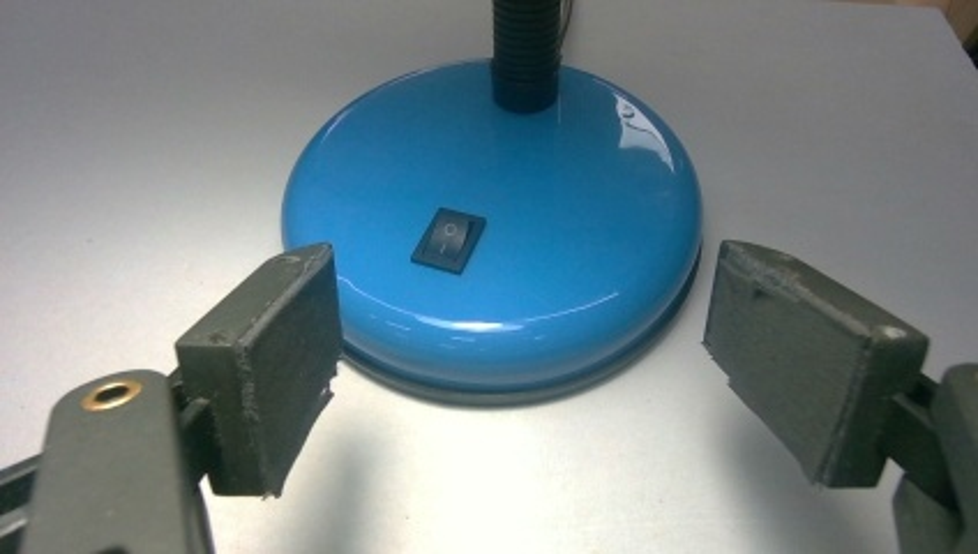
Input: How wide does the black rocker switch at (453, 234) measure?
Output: 0.6 inches or so.
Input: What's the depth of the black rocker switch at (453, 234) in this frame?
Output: The camera is 5.6 inches from the black rocker switch at (453, 234).
